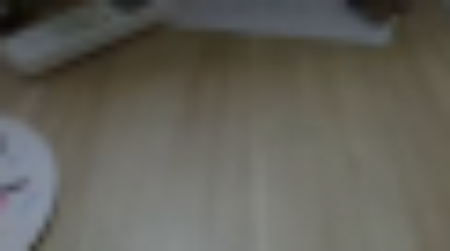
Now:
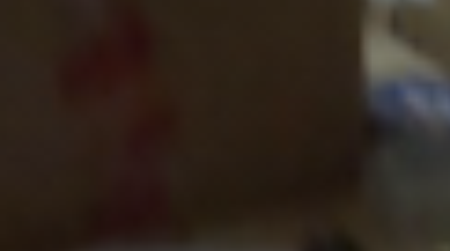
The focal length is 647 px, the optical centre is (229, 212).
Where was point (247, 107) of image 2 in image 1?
out of view
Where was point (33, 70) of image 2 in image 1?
out of view
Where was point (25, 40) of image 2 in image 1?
out of view
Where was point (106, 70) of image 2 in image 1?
out of view
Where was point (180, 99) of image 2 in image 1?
out of view
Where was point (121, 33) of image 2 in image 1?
out of view
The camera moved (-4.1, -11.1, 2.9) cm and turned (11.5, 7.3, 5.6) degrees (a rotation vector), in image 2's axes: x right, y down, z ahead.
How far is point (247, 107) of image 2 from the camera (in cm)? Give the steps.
Same point in image 1: out of view, so can't triangulate
Estimated depth ≈ 52.0 cm
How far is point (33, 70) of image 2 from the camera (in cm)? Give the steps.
Same point in image 1: out of view, so can't triangulate
Estimated depth ≈ 45.9 cm
